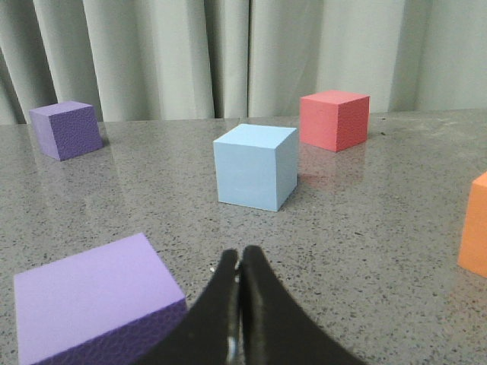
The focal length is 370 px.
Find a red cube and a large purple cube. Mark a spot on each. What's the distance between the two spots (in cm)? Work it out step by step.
Red cube: pixel (335, 119), depth ~ 44.7 cm
Large purple cube: pixel (92, 300), depth ~ 15.5 cm
Difference in the image plane ~ 20.9 cm
Depth difference = 44.7 - 15.5 = 29.2 cm
Distance = sqrt(difference in the image plane**2 + depth difference**2) = sqrt(20.9**2 + 29.2**2) = 35.9 cm
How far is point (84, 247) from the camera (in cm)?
30.0
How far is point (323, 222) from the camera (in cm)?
31.3
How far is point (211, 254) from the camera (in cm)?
28.2
